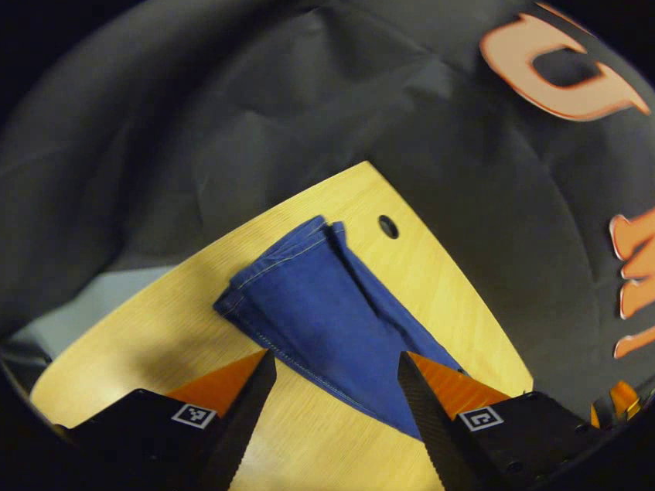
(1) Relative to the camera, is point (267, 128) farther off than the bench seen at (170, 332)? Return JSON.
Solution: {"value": true}
